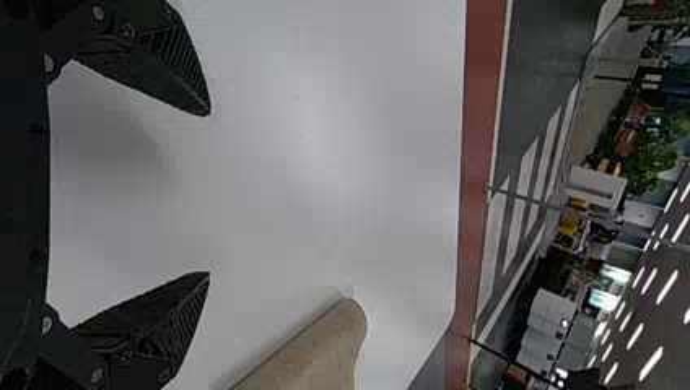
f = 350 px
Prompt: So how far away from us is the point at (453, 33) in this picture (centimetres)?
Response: About 40.5 cm.

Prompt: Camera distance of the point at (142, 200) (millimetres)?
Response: About 200 mm.

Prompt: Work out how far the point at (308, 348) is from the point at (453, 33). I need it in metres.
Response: About 0.378 m.

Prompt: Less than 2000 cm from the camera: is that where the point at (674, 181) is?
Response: Yes.

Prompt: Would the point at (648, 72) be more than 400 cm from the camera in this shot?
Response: Yes.

